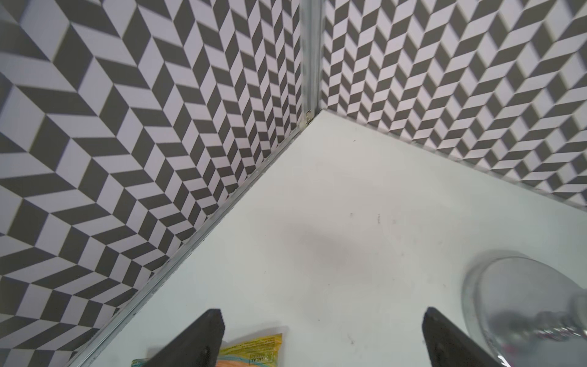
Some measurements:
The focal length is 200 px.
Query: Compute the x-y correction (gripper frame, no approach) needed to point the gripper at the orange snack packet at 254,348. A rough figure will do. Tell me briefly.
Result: You'd move 2in left and 6in down.
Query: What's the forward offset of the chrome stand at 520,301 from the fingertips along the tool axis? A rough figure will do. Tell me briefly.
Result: 4in from the fingertips.
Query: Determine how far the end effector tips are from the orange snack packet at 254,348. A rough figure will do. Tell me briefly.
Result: I'd put it at 7in.
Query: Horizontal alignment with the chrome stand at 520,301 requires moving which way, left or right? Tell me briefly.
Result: Hmm, right.
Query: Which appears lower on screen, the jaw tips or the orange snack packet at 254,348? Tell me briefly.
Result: In the picture, the orange snack packet at 254,348 appears lower than the jaw tips.
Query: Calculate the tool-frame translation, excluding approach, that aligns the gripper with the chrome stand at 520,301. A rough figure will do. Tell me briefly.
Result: Shift 10in right and 5in down.
